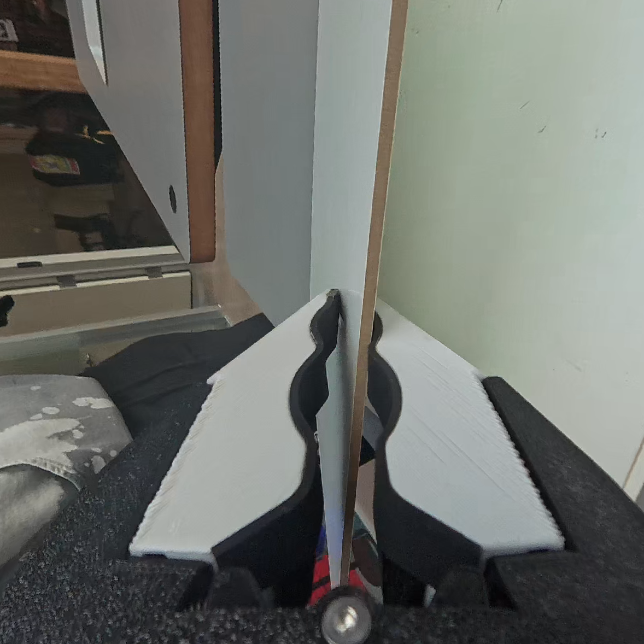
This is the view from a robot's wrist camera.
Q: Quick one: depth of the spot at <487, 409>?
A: 85 millimetres.
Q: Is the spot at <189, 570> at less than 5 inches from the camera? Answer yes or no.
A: Yes.
